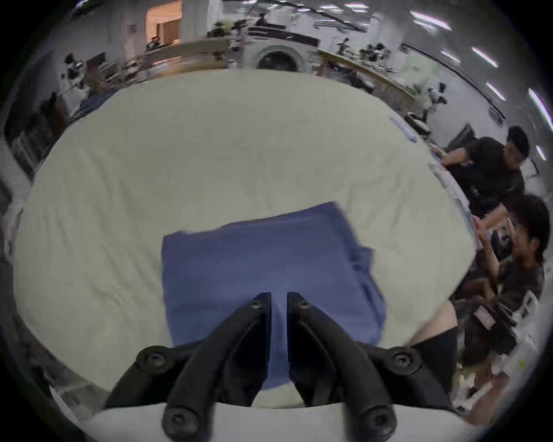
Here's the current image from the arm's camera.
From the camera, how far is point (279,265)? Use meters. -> 0.175 m
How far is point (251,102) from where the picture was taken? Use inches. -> 13.8 in
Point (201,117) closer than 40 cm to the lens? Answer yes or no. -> Yes
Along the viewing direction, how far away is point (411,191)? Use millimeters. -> 320 mm
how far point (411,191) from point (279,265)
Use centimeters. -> 38.7 cm
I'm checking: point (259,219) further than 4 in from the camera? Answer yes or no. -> Yes
